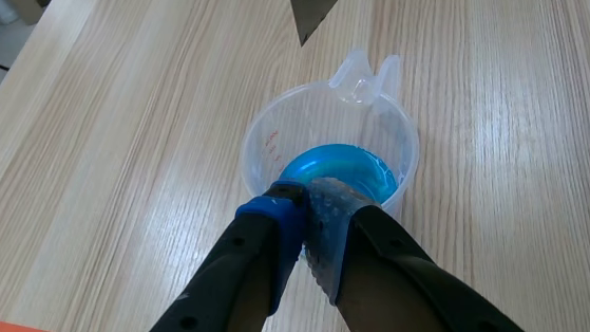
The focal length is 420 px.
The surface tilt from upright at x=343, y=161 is 70°.
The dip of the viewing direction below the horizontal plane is 55°.
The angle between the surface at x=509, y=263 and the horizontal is 0°.
